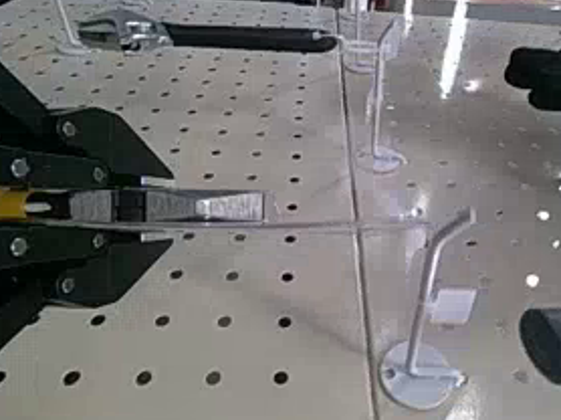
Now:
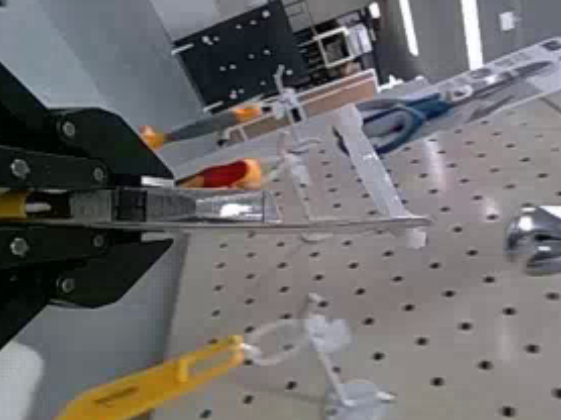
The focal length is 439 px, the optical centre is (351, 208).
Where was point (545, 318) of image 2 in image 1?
[164, 138]
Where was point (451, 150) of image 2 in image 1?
hidden
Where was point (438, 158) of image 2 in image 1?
hidden
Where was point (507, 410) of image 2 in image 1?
hidden
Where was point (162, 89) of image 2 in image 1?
out of view
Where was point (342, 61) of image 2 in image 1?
hidden
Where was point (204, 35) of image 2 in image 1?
out of view
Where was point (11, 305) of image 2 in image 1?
on the gripper
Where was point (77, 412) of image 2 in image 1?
out of view
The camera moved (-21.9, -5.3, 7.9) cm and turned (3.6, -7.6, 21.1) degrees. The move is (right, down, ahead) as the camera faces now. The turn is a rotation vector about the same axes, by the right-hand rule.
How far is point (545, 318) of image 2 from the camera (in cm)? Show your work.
Match in image 1: (164, 138)
Lens distortion: small
With the camera's turn undone = (164, 138) rotated by (-3.6, 7.6, -21.1) degrees = (222, 226)
Parallax in x = 222 - 545 = -323 px
Pixels from centre = 222 - 351 = -129 px
Depth = (focal length * move right - pixels from centre * move ahead) / parallax = (439 * (-21.9) - (-129) * 7.9) / (-323) = (-9614.1 - (-1019.1)) / (-323) = -8595 / (-323) = 26.6 cm
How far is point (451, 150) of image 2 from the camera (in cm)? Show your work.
Match in image 1: hidden, so can't triangulate
Depth by eye ~ 43.6 cm
